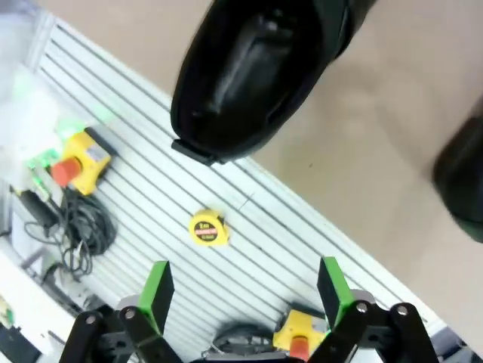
Do you know how wide the yellow tape measure is? -> 0.062 meters.
Camera distance of the yellow tape measure? -> 0.424 meters.
Can you estimate how far the emergency-stop box near [78, 162] is from the yellow tape measure near [207, 228]? -> 0.236 meters.
